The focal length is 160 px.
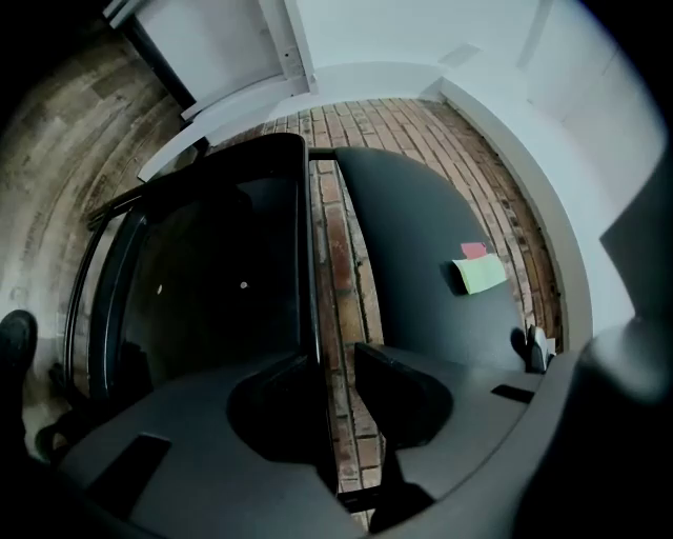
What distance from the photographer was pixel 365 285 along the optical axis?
0.343 metres

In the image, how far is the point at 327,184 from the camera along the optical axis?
0.427 metres

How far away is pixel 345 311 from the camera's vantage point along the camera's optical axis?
0.334 metres

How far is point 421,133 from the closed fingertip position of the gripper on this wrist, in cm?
73.2

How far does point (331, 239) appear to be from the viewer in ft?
1.247

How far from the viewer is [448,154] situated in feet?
1.360

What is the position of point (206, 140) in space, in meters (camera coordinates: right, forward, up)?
(-0.695, 0.594, 0.692)

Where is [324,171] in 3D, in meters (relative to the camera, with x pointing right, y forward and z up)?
(-0.028, 0.443, 0.291)

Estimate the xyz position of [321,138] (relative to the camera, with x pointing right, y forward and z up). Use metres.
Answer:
(-0.045, 0.493, 0.471)

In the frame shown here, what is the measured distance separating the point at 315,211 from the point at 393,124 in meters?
0.500

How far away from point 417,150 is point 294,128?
1.617 ft

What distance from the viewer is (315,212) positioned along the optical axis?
0.407 metres

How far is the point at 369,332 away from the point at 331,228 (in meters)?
0.255

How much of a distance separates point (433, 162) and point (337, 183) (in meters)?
0.328

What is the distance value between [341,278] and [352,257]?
0.056 m

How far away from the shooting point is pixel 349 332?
0.322 metres

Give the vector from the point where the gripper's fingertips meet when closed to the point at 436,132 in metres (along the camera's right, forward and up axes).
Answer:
(0.399, 0.340, 0.583)

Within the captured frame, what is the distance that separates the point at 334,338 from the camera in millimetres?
323

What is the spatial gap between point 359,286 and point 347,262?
0.061m

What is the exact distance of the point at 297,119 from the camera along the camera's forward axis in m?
0.559
